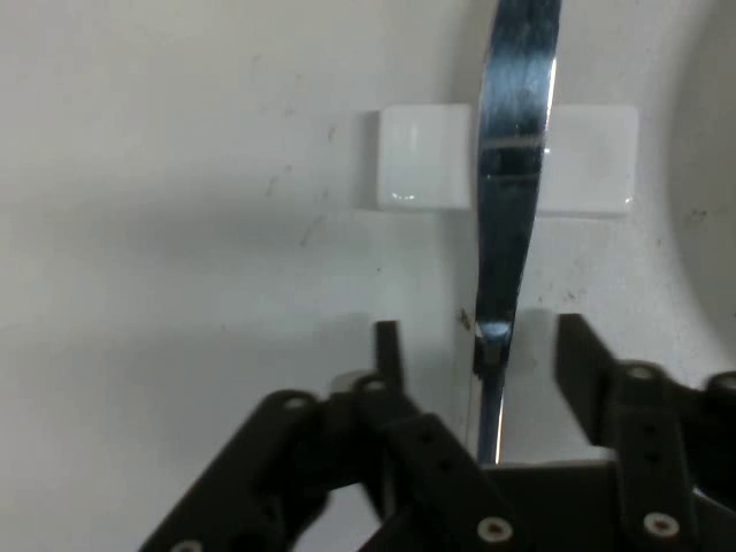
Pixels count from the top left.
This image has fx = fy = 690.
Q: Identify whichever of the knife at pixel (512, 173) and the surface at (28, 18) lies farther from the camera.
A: the surface at (28, 18)
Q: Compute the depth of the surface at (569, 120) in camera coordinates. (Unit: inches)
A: around 7.9 inches
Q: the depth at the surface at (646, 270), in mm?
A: around 216 millimetres
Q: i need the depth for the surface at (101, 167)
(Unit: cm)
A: around 24.0 centimetres
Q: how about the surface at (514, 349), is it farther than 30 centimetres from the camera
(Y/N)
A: N
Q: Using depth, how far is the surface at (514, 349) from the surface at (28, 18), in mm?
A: around 199 millimetres
